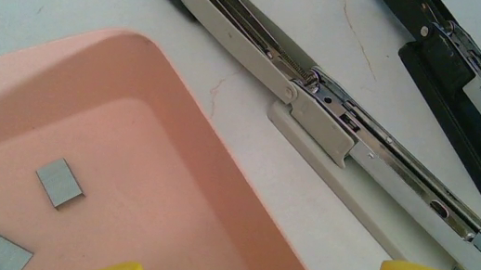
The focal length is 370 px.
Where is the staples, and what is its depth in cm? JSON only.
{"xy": [58, 183], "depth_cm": 15.7}
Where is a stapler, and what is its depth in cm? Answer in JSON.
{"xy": [330, 108], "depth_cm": 17.8}
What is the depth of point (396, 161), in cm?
16.6
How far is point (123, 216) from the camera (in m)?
0.160
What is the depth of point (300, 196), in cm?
18.2
